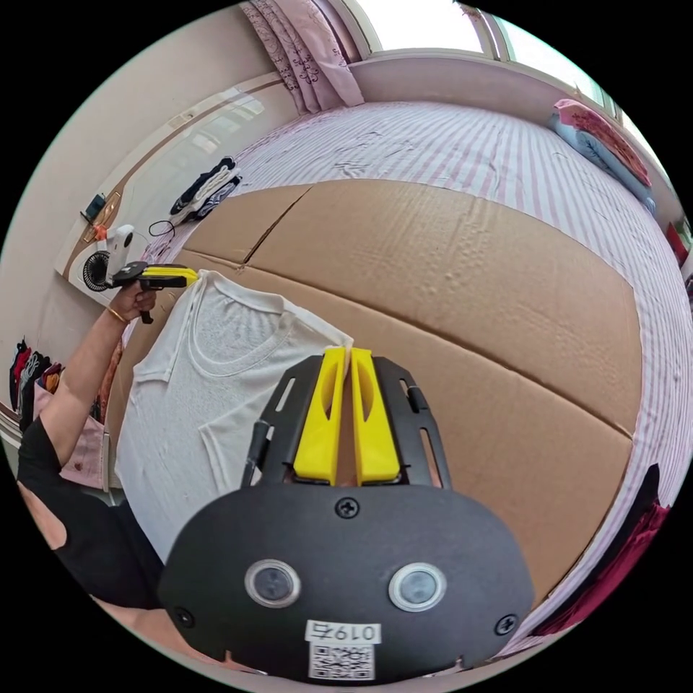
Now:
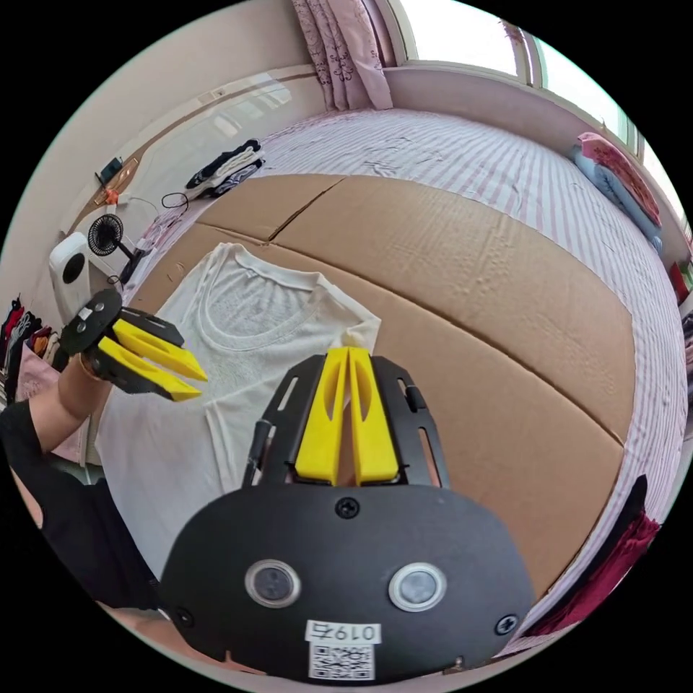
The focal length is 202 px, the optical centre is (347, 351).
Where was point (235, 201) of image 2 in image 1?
[212, 226]
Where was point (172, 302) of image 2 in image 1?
[166, 332]
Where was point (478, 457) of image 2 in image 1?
[453, 467]
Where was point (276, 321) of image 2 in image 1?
[252, 346]
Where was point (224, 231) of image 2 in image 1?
[206, 256]
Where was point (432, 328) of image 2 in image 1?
[397, 337]
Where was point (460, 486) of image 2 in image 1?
hidden
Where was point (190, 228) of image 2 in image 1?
[178, 255]
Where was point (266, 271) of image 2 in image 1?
[241, 297]
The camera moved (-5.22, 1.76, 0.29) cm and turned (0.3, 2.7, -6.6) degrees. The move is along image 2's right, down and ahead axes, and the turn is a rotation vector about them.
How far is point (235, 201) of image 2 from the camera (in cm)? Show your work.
Same point in image 1: (212, 226)
Lens distortion: too large to triangulate
Depth: about 51.3 cm
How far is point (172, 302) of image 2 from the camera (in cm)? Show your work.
Same point in image 1: (166, 332)
Lens distortion: too large to triangulate
Depth: about 36.3 cm
